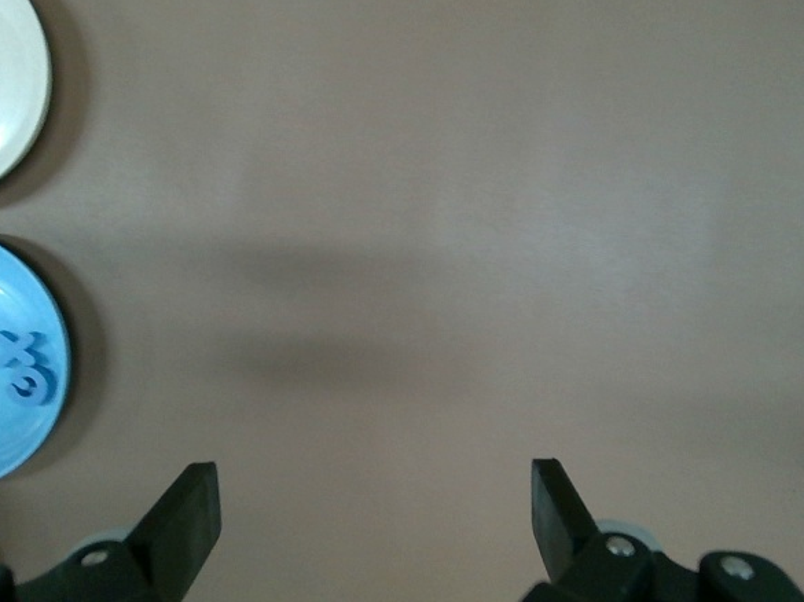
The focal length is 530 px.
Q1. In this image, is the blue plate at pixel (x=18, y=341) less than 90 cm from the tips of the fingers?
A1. yes

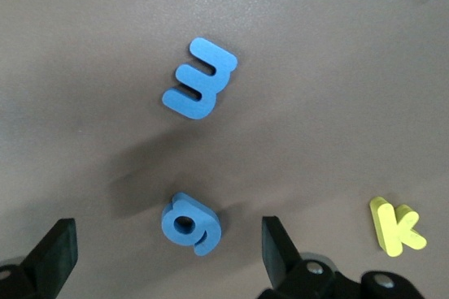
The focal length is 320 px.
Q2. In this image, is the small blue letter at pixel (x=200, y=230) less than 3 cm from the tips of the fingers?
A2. yes

